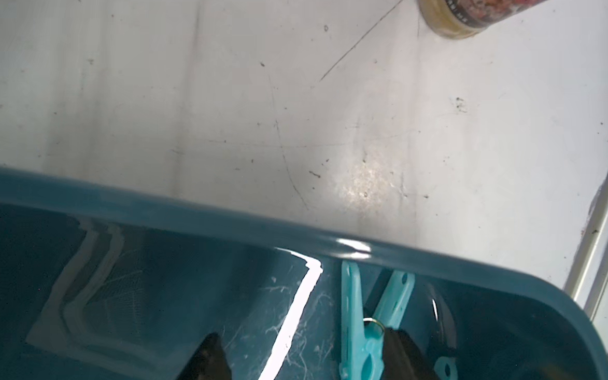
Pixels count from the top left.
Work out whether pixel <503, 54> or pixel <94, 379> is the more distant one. Pixel <503, 54> is further.
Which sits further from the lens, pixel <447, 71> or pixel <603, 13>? I'd go with pixel <603, 13>.
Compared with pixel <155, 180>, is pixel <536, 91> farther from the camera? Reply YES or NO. YES
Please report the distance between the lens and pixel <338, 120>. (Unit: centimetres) Looks like 14.3 centimetres.
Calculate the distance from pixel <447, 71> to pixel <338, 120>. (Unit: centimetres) ~5.7 centimetres
